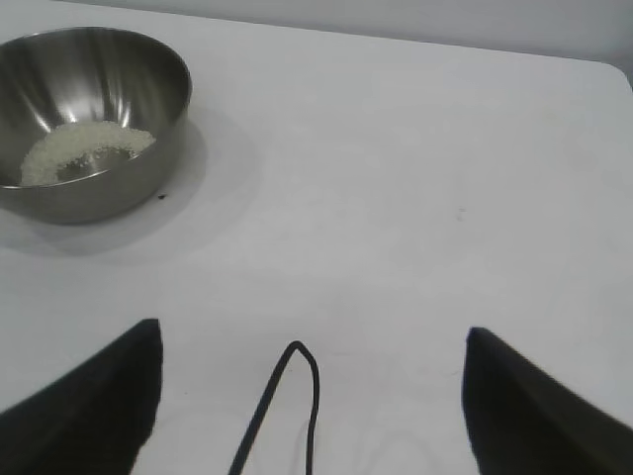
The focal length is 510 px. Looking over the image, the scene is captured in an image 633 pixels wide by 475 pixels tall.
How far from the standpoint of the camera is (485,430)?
0.355 ft

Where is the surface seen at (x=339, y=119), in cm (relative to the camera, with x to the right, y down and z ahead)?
(2.1, -11.5, 54.2)

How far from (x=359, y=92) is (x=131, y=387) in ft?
1.691

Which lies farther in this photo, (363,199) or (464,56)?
(464,56)

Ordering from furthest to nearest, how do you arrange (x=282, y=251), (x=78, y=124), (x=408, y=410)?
(x=78, y=124) > (x=282, y=251) > (x=408, y=410)

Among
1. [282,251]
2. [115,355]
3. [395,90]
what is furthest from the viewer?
[395,90]

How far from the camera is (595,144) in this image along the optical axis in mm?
529

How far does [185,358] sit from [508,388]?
294mm

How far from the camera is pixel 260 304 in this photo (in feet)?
1.265

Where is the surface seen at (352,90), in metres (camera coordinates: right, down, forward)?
(0.037, -0.155, 0.578)

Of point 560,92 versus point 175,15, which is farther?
point 175,15

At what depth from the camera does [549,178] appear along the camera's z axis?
1.614ft

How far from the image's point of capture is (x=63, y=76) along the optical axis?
490mm

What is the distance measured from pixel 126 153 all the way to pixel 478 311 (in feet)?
1.133

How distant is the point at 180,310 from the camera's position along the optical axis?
380 mm

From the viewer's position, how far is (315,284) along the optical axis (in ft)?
1.310

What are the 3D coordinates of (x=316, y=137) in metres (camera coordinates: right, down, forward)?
(-0.003, -0.092, 0.520)

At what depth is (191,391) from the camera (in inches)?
13.35

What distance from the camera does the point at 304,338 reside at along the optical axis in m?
0.368

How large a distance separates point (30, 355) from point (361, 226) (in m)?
0.267

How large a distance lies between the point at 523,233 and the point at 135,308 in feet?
1.070

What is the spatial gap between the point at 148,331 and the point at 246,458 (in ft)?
0.760

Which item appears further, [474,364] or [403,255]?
[403,255]
